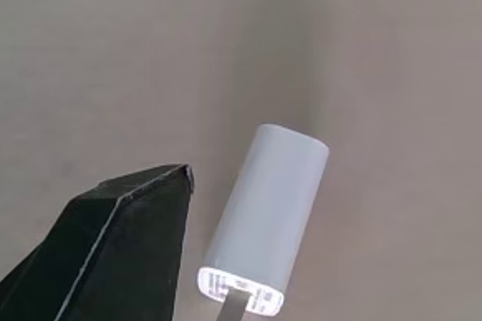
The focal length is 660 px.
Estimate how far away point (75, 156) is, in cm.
21.2
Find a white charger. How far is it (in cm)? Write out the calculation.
Position in the image: (254, 249)
Opposite edges: (218, 228), (296, 254)
Span in the image = sqrt((296 - 218)^2 + (254 - 228)^2) = 82 px
Actual span ≈ 2.4 cm
Depth = focal length * actual span / span in the image = 660 * 2.4 / 82 = 19.3 cm
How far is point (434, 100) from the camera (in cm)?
25.2
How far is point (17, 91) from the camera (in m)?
0.22
